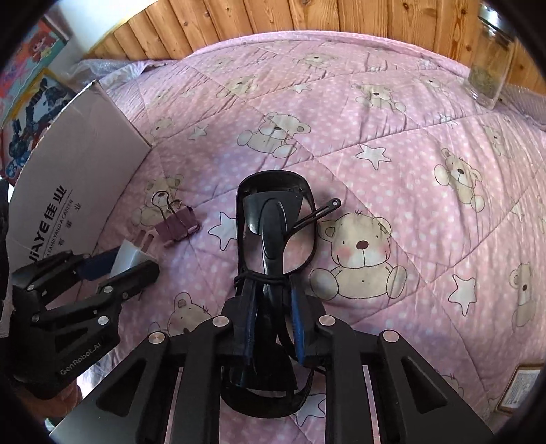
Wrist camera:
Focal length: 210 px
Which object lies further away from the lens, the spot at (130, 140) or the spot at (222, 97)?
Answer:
The spot at (222, 97).
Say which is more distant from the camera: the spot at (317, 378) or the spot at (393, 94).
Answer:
The spot at (393, 94).
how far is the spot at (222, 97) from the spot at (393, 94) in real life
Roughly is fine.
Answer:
About 22 centimetres.
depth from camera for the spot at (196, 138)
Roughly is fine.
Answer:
About 21 centimetres.
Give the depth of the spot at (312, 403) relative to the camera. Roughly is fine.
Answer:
About 9 centimetres.
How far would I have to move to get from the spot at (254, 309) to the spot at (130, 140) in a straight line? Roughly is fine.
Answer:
About 23 centimetres.
